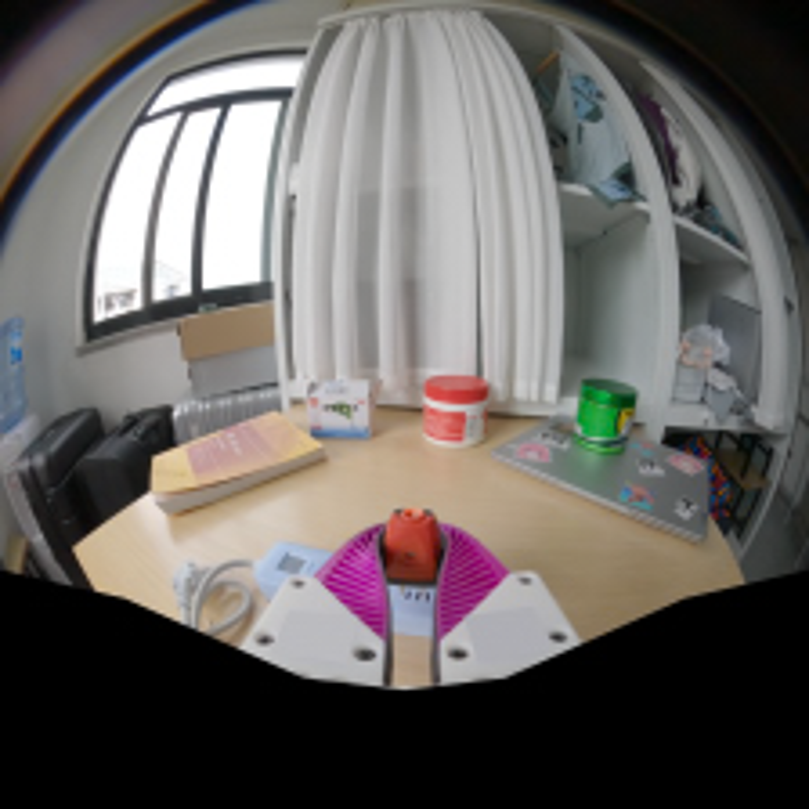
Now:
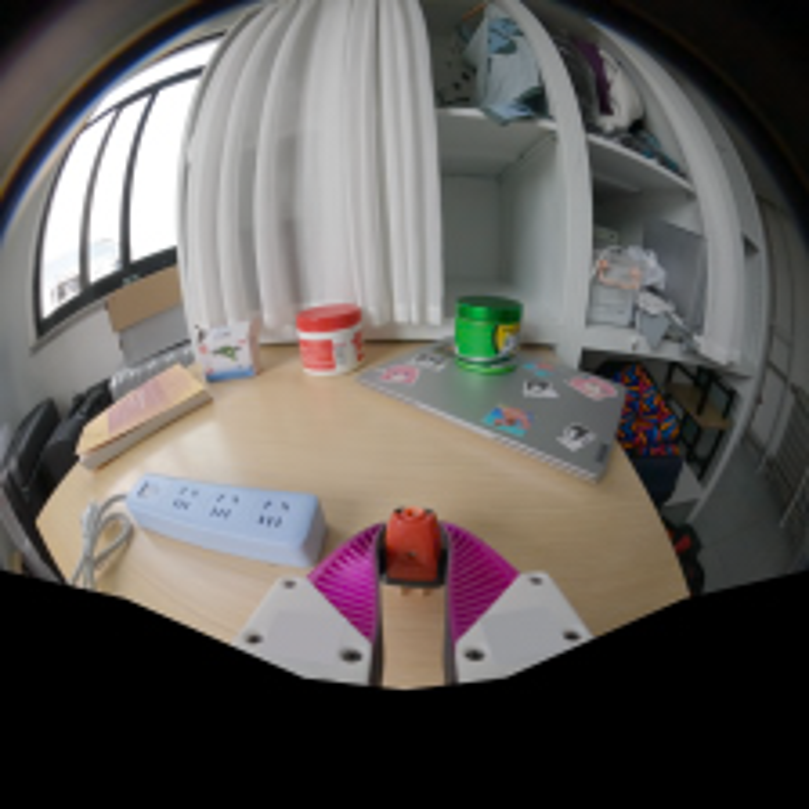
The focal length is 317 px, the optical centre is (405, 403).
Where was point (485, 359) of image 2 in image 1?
[605, 439]
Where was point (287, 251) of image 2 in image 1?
[407, 312]
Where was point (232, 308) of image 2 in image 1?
[344, 363]
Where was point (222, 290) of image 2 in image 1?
[333, 342]
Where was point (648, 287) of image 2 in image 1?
[715, 363]
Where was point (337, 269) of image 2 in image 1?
[460, 338]
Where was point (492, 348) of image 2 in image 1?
[614, 430]
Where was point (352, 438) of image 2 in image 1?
[505, 515]
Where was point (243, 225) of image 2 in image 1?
[360, 277]
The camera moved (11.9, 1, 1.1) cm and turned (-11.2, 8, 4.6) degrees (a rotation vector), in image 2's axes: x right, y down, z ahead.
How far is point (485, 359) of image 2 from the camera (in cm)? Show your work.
Match in image 1: (605, 439)
Lens distortion: too large to triangulate
Depth by eye ≈ 38.9 cm
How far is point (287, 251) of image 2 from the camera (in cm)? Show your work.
Match in image 1: (407, 312)
Lens distortion: too large to triangulate
Depth by eye ≈ 47.1 cm
